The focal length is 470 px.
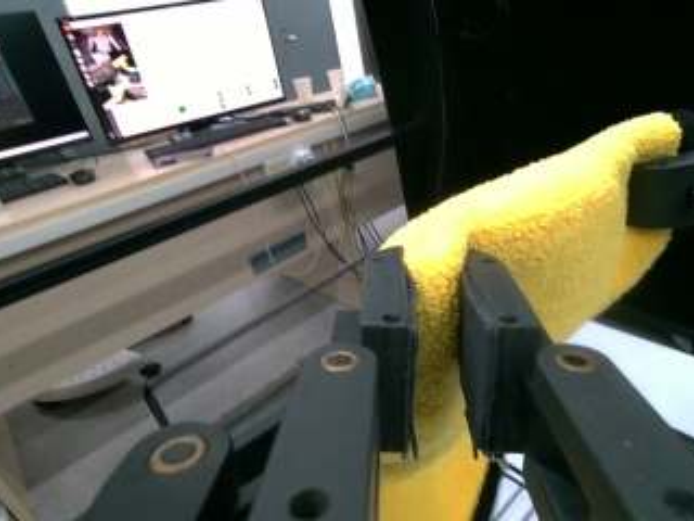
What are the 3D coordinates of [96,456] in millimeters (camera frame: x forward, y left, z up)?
(1449, 740, -583)

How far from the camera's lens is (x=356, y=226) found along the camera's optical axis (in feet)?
5.670

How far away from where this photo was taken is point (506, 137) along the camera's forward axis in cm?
144.1

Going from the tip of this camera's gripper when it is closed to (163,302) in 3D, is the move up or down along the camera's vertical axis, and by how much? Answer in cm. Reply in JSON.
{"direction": "down", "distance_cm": 11.3}

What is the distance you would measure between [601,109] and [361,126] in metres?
0.756

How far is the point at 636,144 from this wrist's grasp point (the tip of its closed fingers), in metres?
0.099

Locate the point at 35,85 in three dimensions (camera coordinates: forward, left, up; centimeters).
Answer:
(139.1, 87.5, 49.4)

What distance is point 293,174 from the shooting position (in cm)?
113.8

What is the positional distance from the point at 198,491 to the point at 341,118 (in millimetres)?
1585

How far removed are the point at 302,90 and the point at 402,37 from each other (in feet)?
2.335

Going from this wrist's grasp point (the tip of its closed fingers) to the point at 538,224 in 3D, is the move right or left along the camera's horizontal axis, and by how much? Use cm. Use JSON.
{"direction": "right", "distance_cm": 3.3}

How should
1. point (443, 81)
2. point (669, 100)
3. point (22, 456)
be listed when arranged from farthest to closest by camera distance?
point (22, 456), point (443, 81), point (669, 100)

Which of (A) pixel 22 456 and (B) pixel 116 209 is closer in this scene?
(B) pixel 116 209

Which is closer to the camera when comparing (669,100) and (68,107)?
(669,100)

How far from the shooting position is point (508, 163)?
1479 millimetres

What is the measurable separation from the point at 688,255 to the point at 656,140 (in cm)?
128.9

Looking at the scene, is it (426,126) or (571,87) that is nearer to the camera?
(571,87)

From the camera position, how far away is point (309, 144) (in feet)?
4.912

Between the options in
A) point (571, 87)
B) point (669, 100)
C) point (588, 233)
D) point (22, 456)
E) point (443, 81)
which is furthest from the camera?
point (22, 456)

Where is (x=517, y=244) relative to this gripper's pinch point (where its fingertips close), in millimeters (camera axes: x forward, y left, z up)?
(5, -25, 12)

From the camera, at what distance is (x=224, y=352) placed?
5.843 ft

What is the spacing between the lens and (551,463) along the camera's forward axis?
0.223 feet

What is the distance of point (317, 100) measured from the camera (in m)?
1.826

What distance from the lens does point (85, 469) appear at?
1.412m

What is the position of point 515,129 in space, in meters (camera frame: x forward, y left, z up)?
(1.405, -0.516, 0.403)

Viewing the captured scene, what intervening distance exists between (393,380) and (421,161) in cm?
143.0

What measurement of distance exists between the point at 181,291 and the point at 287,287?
0.745 meters
